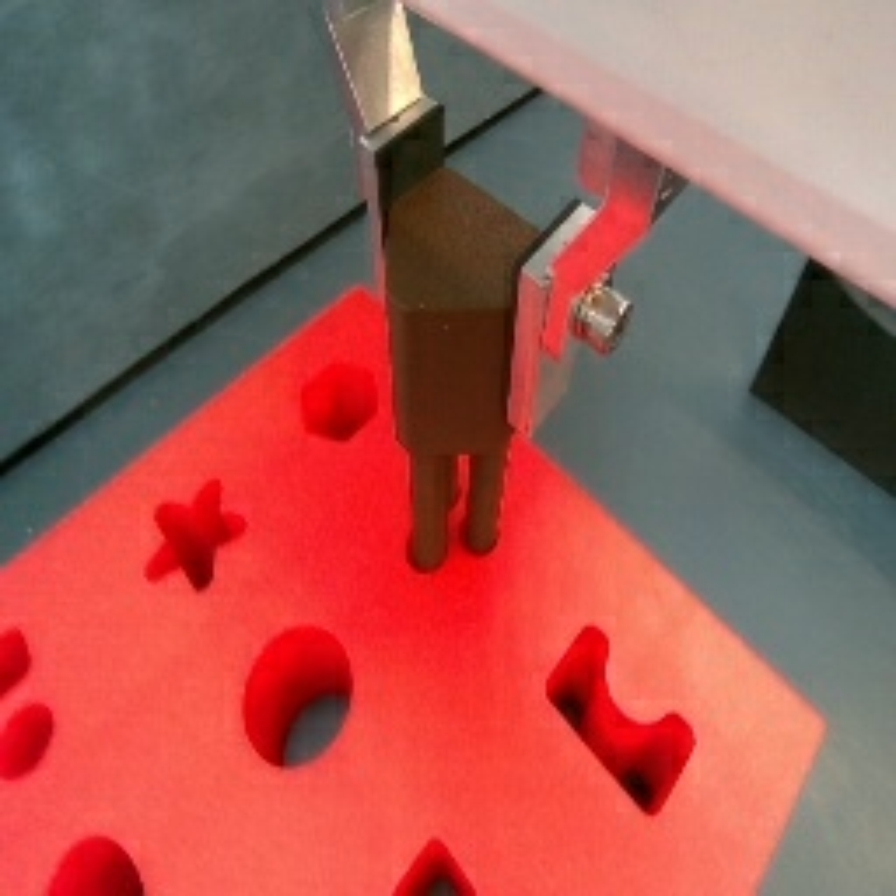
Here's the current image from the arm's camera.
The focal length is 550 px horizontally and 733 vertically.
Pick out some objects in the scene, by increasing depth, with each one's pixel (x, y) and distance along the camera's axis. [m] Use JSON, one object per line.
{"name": "red board with holes", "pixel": [225, 670], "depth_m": 0.180}
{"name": "black block", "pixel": [827, 365], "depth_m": 0.261}

